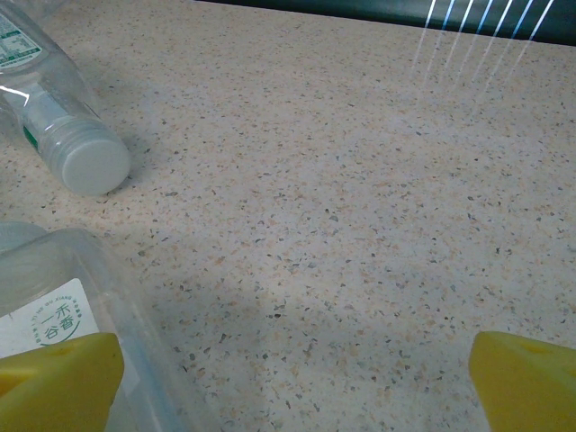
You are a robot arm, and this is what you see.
Sweeping upward from the bottom border of the picture, would the grey-white cap seen at 63,144 be reached after the green-printed white label seen at 63,301?
yes
To tow the green-printed white label seen at 63,301 toward the nearer side edge of the picture, do you pull it right?
no
If the gripper traveled in a straight line from the camera to each object, which trip would be longer, the grey-white cap seen at 63,144 or the green-printed white label seen at 63,301?
the grey-white cap
Suppose you trimmed away the left half of the picture. Would most of the grey-white cap seen at 63,144 remain?
no
